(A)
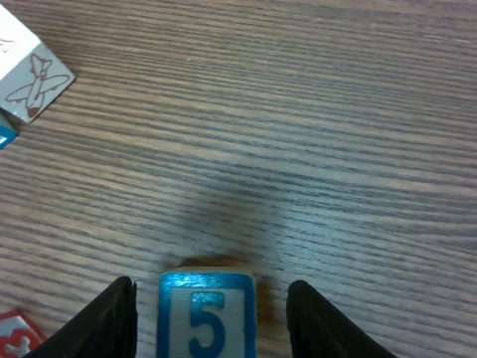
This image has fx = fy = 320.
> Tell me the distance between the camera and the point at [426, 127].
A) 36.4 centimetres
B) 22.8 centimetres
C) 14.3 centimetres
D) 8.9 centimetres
C
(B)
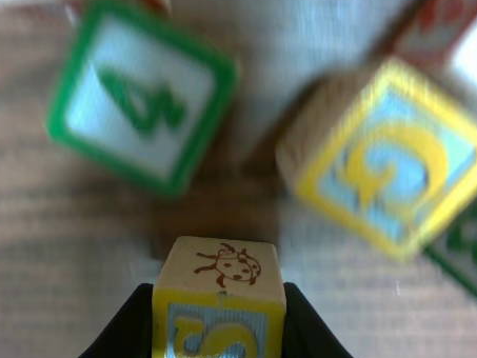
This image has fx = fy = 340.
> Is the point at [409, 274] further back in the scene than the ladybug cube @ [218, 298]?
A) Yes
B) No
A
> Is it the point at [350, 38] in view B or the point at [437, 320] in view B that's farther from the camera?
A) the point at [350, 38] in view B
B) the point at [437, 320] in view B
B
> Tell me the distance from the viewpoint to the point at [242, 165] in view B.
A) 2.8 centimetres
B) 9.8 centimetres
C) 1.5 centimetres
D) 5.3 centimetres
B
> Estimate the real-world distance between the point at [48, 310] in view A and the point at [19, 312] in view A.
1.1 centimetres.
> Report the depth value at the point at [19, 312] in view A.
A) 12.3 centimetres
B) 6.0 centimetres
A
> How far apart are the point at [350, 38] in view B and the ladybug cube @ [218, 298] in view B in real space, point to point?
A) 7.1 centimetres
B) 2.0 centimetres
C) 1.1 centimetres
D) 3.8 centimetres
A
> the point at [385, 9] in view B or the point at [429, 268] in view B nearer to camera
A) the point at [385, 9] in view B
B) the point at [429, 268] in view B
A
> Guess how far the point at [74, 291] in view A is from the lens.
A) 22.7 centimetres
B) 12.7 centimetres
B
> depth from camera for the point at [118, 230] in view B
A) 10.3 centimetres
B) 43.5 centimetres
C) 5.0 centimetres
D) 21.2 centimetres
A
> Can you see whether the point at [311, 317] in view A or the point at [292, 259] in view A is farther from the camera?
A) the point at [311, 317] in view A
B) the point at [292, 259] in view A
B
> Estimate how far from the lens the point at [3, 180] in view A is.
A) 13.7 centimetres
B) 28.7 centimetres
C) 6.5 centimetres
A
